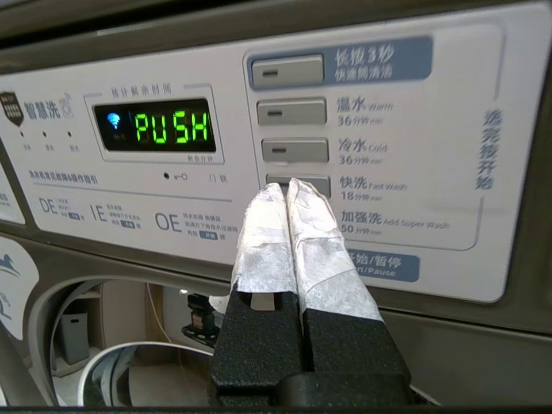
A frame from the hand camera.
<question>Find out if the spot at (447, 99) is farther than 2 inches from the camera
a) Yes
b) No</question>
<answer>a) Yes</answer>
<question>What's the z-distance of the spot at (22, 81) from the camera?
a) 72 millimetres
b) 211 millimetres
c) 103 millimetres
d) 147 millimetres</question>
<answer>b) 211 millimetres</answer>
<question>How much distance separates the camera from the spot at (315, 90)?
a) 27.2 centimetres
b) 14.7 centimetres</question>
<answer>b) 14.7 centimetres</answer>
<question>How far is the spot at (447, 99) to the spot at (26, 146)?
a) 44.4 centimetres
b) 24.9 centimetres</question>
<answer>b) 24.9 centimetres</answer>
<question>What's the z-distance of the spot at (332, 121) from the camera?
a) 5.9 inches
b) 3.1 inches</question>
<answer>a) 5.9 inches</answer>
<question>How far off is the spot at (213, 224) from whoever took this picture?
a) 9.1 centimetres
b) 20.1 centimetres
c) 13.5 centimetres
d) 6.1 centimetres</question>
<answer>b) 20.1 centimetres</answer>
